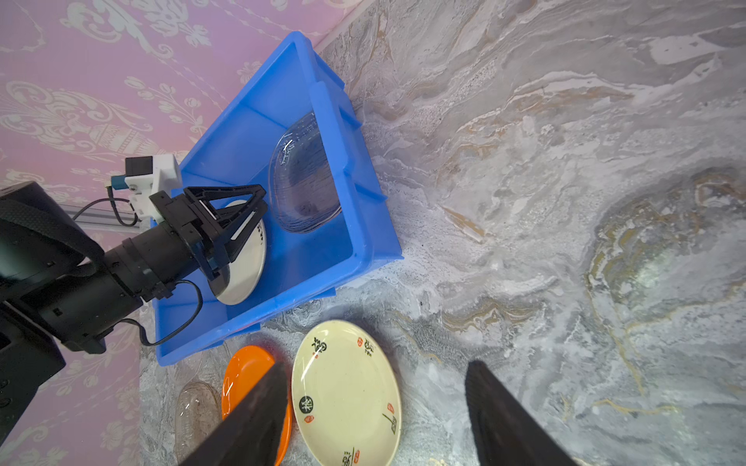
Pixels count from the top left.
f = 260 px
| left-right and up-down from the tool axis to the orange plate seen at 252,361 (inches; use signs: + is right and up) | -6.8, -9.7 |
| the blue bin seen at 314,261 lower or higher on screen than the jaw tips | higher |
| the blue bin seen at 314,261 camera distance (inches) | 13.6 |
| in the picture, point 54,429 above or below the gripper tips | below |
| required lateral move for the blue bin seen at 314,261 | left |
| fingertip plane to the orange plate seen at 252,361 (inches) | 7.7 |
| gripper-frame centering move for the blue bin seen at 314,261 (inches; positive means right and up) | -3.0, -4.1 |
